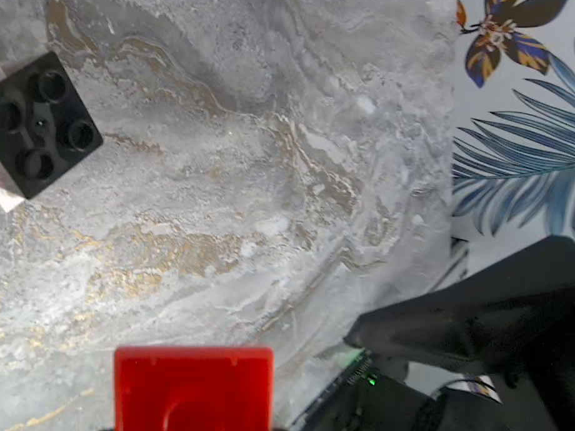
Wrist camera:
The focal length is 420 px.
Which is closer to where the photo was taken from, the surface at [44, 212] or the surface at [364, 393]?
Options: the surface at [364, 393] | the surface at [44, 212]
the surface at [44, 212]
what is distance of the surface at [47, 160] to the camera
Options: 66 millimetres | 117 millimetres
117 millimetres
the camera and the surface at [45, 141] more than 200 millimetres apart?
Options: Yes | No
No
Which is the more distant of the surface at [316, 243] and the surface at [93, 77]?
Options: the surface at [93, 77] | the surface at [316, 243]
the surface at [316, 243]
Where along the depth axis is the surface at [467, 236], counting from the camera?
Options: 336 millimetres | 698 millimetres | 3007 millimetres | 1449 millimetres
698 millimetres
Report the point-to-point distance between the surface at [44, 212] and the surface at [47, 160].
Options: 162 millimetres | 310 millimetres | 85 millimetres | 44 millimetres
85 millimetres
